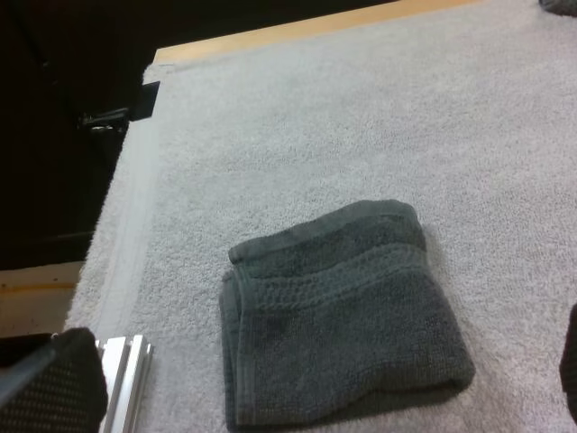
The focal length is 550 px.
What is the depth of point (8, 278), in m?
1.591
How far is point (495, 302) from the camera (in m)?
0.345
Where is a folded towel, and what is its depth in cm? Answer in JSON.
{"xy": [342, 317], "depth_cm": 33.6}
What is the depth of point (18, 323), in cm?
146.6
